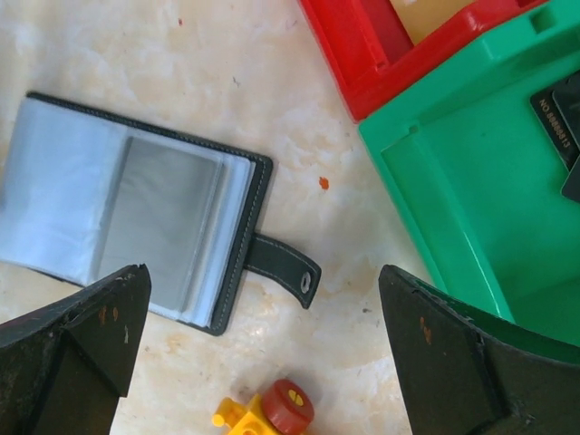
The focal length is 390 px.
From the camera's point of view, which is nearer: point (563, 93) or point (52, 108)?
point (563, 93)

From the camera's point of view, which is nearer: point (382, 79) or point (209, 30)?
point (382, 79)

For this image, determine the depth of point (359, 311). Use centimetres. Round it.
21 cm

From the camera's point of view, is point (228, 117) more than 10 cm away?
yes

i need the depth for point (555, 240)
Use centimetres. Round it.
19 cm

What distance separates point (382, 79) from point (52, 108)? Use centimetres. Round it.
18 cm

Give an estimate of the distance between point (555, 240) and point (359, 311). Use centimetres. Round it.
10 cm

